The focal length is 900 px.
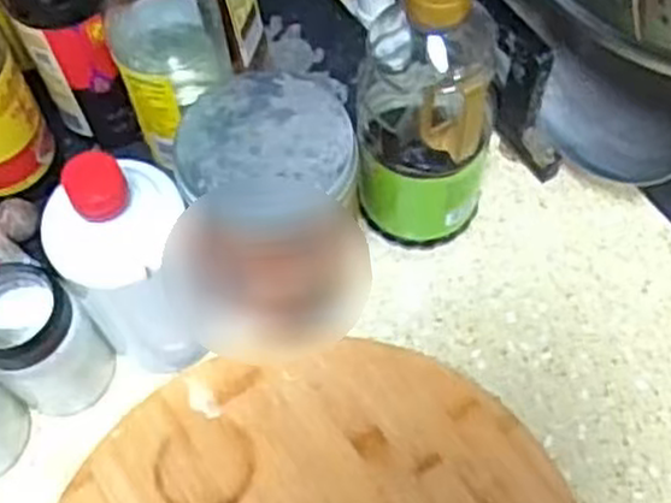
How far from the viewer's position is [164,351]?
59.2 centimetres

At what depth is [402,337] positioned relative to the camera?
597 mm

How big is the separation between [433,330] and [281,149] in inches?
7.41

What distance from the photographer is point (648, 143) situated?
62.3cm

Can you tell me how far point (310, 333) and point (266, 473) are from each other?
9.6cm

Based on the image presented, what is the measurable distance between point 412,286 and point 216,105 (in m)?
0.20

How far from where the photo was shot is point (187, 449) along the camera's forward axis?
552 mm

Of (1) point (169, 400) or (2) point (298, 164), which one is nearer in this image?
(2) point (298, 164)

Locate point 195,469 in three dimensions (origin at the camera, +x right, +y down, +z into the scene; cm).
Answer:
(-8.5, 13.3, 54.5)

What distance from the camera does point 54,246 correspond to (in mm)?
479

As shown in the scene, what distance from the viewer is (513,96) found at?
622 millimetres

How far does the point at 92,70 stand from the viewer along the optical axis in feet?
1.82

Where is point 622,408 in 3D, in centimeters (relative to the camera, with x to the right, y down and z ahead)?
(18.4, 10.1, 57.1)

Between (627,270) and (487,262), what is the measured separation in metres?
0.10

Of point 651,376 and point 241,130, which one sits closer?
point 241,130

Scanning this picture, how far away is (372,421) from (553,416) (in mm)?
118

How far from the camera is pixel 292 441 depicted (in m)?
0.55

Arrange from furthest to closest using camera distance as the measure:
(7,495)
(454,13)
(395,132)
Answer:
(7,495) > (395,132) > (454,13)

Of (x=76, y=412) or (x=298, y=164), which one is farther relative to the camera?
(x=76, y=412)

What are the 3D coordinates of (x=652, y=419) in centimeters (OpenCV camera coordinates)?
(20.3, 10.8, 56.8)

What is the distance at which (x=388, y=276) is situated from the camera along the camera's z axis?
618mm

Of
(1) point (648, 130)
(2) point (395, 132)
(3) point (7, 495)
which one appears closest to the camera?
(2) point (395, 132)

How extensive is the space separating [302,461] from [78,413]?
0.511ft
